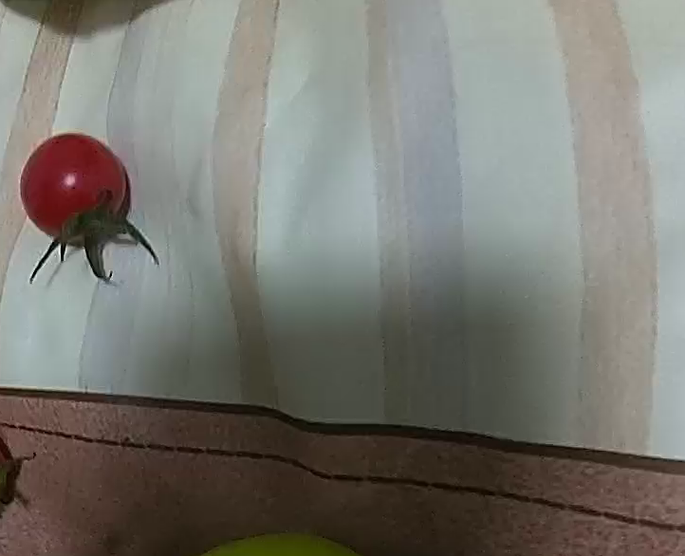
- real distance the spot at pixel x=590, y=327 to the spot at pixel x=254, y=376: 2.7 in
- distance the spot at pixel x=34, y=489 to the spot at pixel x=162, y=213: 3.0 in
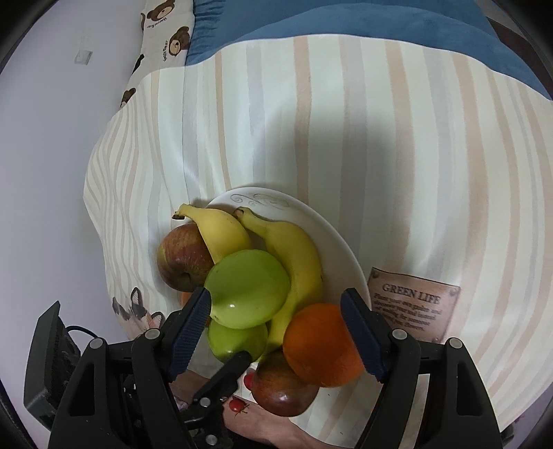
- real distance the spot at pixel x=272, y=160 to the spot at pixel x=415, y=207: 4.5 in
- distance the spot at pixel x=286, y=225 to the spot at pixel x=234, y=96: 4.9 in
